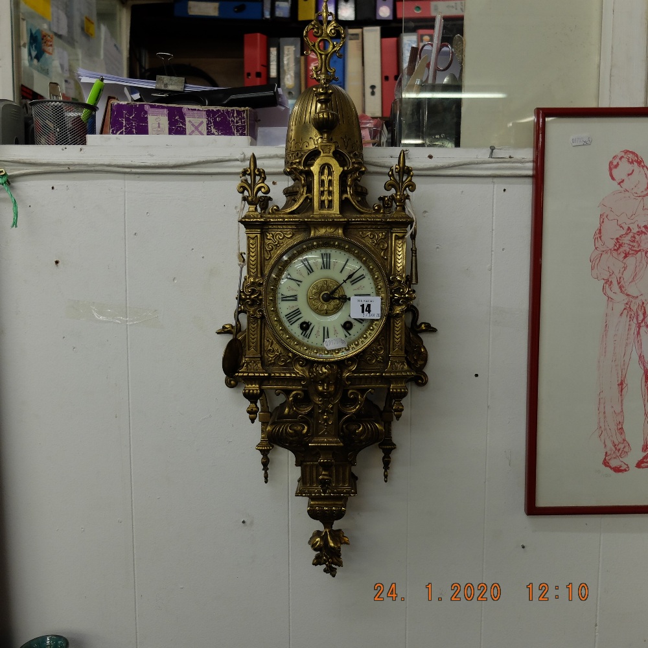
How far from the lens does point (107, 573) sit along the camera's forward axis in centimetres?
115

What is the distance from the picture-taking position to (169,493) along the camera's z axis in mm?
1136

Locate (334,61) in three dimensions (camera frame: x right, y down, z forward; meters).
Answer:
(0.03, -0.86, 1.81)

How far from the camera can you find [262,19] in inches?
73.1

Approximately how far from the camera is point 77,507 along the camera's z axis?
1.14 metres

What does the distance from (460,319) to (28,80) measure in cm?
105

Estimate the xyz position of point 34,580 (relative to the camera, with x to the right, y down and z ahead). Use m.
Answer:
(-0.60, 0.53, 1.14)

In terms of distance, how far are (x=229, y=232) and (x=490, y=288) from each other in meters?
0.54

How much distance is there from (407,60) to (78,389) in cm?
98

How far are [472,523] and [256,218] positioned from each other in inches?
29.9

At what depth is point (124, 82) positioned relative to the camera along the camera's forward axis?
1182mm

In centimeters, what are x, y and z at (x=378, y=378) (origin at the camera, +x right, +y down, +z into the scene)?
(10, 10, 98)

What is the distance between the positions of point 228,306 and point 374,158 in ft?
1.34

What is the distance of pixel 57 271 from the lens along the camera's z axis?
1.10 meters

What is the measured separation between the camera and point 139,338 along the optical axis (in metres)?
1.11

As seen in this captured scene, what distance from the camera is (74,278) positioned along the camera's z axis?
1.10 metres

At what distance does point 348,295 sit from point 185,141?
18.4 inches

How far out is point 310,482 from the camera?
1.03 metres
